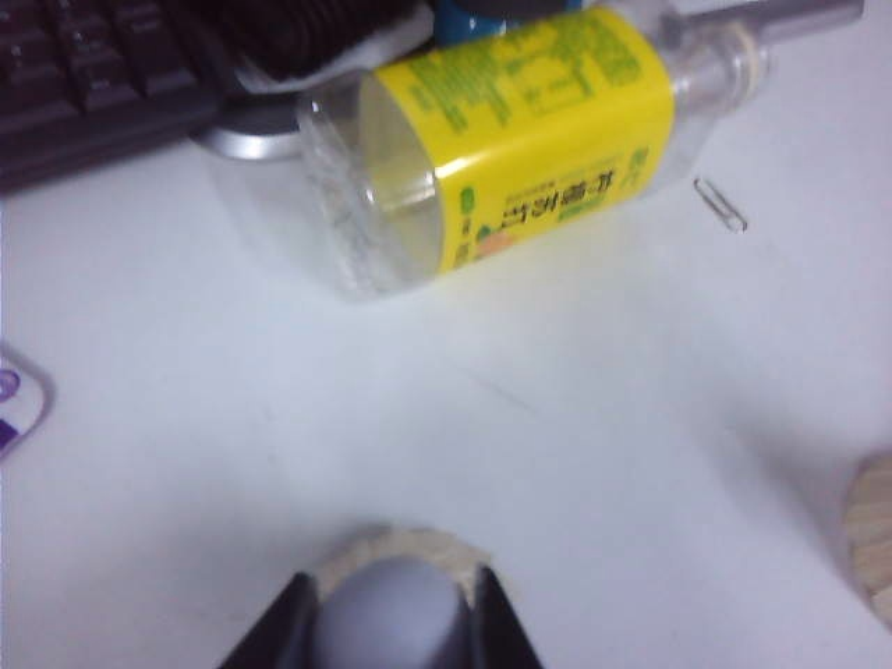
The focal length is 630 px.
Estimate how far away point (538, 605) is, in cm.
17.1
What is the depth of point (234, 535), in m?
0.172
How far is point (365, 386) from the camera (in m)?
0.197
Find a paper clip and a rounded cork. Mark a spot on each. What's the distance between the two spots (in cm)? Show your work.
Paper clip: pixel (721, 205), depth ≈ 24.9 cm
Rounded cork: pixel (388, 619), depth ≈ 8.9 cm
Offset across the image ≈ 14.5 cm
Depth offset = 24.9 - 8.9 = 16.0 cm
Total distance = sqrt(offset across the image^2 + depth offset^2) = sqrt(14.5^2 + 16.0^2) = 21.6 cm
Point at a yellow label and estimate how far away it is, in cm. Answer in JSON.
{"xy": [516, 140], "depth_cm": 17.8}
